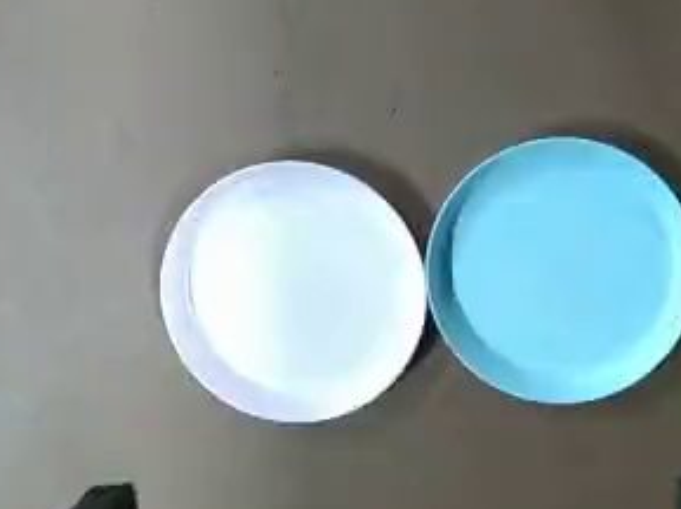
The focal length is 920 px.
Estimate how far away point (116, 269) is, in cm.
64.8
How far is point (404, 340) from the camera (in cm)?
63.4
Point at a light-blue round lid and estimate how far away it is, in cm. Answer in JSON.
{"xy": [564, 248], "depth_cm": 62.9}
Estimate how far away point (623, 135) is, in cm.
62.1
